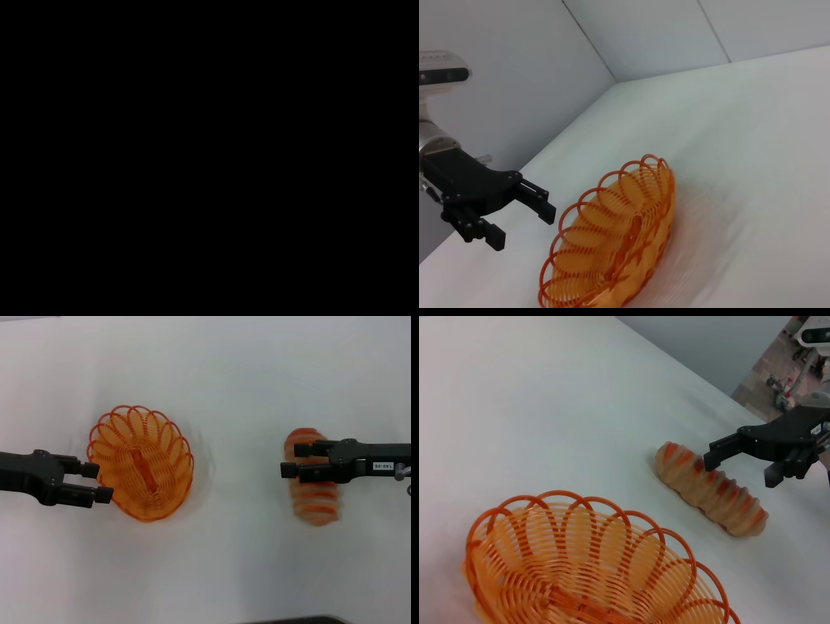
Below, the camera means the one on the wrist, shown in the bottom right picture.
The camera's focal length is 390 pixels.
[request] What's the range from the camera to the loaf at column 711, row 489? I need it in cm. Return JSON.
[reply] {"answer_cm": 40.1}
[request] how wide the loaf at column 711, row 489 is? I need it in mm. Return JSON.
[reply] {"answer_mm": 46}
